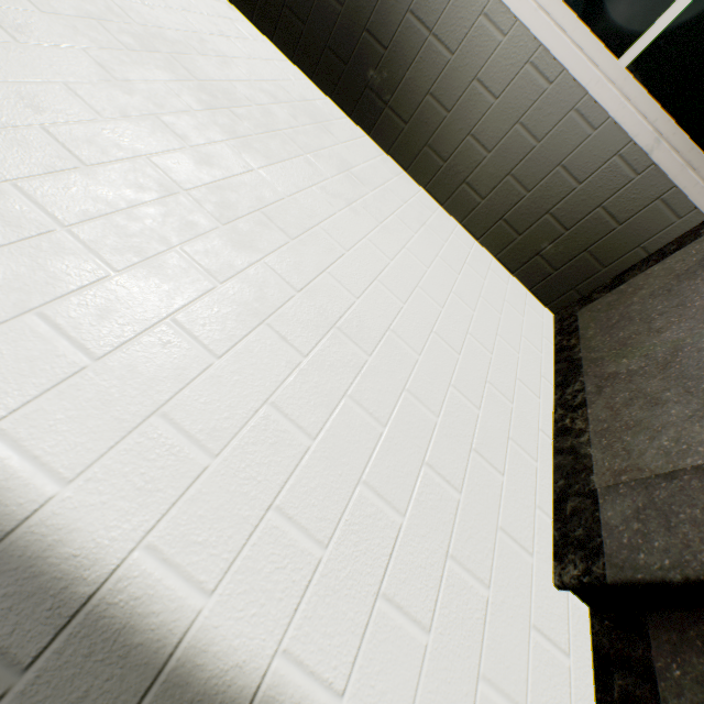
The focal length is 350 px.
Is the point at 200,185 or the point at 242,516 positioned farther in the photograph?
the point at 200,185

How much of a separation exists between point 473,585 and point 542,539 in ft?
1.36

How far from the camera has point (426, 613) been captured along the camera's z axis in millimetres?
876

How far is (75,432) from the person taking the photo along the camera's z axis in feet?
2.24

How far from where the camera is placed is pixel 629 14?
1705 mm

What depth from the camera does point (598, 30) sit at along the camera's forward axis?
5.82ft

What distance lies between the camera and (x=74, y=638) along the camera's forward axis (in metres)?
0.55

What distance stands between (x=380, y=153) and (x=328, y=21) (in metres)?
0.76

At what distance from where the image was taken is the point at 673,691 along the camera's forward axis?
0.90m

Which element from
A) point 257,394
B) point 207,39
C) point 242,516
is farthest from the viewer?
point 207,39

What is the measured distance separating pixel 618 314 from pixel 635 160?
808 millimetres

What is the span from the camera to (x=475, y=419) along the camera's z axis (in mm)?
1385

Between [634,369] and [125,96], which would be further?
[634,369]

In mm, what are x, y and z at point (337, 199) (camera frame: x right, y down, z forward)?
(-71, -728, 1683)

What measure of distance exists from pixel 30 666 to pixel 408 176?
8.50 ft

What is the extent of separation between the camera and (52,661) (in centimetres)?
53

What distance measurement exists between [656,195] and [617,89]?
1.89 feet

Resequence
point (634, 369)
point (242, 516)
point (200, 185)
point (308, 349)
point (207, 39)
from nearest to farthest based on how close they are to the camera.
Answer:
point (242, 516) < point (308, 349) < point (200, 185) < point (634, 369) < point (207, 39)

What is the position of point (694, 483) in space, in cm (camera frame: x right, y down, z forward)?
(100, 38, 103)

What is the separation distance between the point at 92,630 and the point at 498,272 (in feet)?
8.04

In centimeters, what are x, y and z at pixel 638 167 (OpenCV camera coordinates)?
(151, -97, 186)

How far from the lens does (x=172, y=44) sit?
5.25 feet
